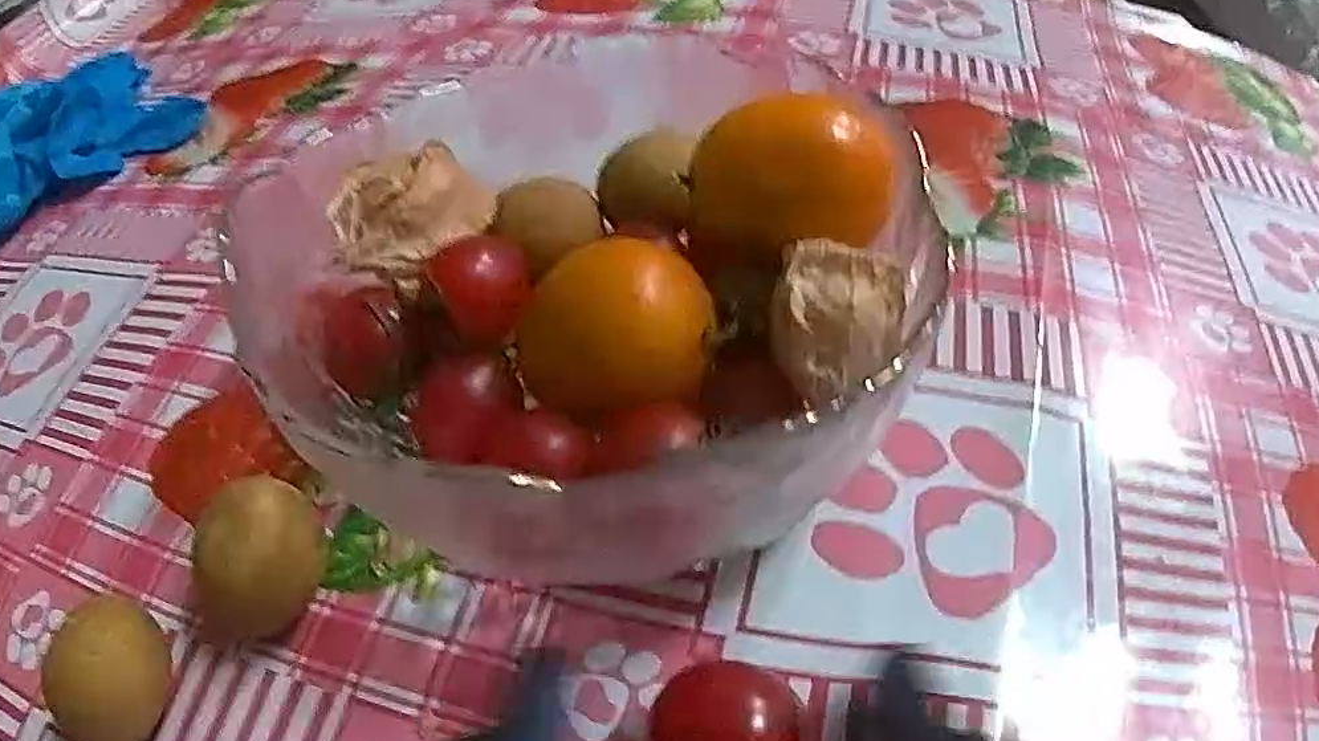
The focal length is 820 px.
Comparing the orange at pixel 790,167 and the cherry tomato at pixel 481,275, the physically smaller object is the cherry tomato.
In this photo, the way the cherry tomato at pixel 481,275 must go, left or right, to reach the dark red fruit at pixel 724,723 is right.
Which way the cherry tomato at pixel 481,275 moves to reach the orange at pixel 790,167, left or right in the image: right.
